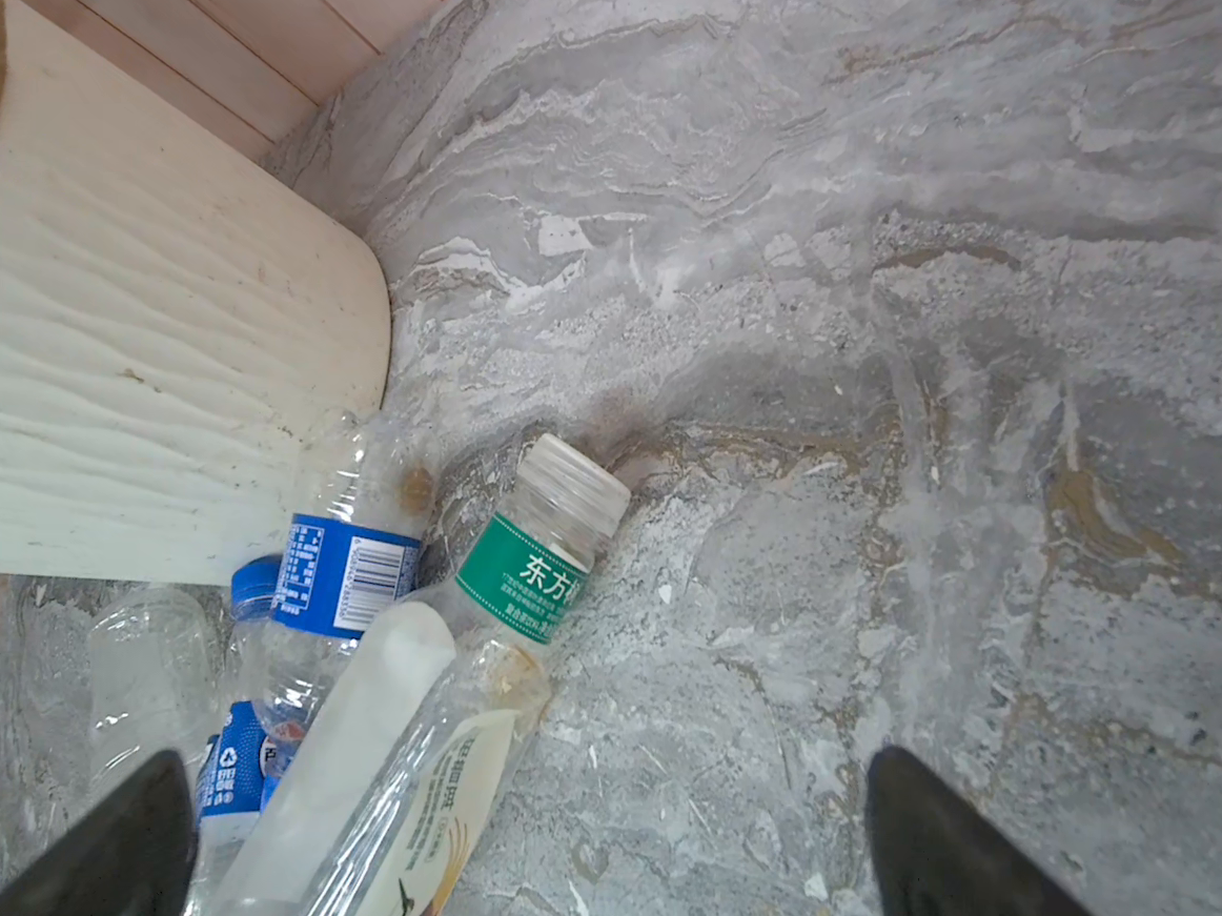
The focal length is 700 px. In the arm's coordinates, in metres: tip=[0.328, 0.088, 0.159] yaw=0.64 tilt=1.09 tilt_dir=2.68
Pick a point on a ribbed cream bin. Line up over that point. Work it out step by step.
Ribbed cream bin: at (164, 308)
Going straight down, the gripper lands at: (855, 765)
Error right in the image ≈ -0.203 m
Error up in the image ≈ 0.158 m
Image right, in the arm's axes = (cos(yaw), sin(yaw)) = (cos(0.64), sin(0.64)) = (0.802, 0.597)
Image up, in the arm's axes = (-sin(yaw), cos(yaw)) = (-0.597, 0.802)
Move = error right × image right + error up × image up = -0.203 × (0.802, 0.597) + 0.158 × (-0.597, 0.802) = (-0.257, 0.006) m
Goal = tip + move = (0.328, 0.088) + (-0.257, 0.006) = (0.071, 0.094) m
Distance to move = √((-0.257)² + 0.006²) = 0.257 m
Lined up before the move (within 0.02 m)? 0.257 ≥ 0.02, so no
